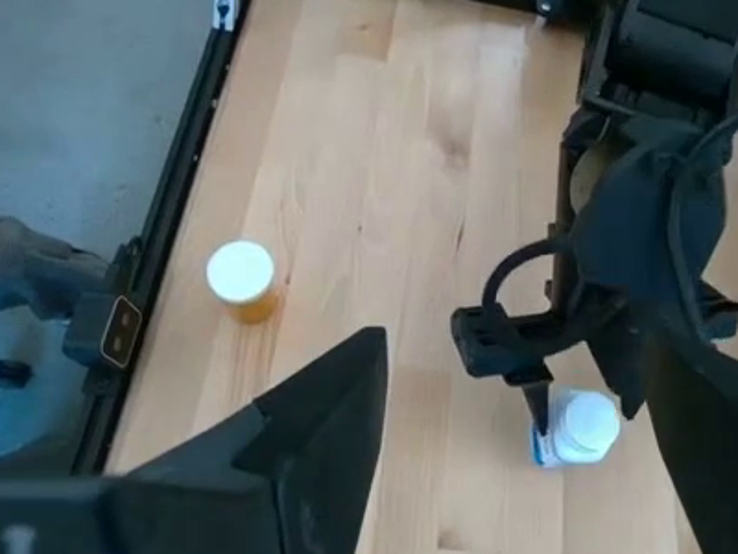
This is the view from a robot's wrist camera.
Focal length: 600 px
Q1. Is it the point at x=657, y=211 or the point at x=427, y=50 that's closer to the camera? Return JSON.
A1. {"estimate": "point at x=657, y=211"}

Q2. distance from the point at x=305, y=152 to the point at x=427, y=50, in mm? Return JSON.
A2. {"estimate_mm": 177}

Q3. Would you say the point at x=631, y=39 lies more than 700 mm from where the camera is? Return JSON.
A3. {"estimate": false}

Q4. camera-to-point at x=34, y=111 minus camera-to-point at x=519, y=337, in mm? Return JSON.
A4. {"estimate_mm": 1111}

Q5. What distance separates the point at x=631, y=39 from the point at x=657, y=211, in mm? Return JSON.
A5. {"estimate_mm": 95}

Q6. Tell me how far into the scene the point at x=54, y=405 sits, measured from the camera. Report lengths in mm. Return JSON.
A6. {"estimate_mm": 1205}

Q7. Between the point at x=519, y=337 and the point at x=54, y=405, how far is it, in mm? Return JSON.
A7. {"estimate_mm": 1110}

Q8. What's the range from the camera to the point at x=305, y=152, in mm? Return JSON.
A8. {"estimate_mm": 557}

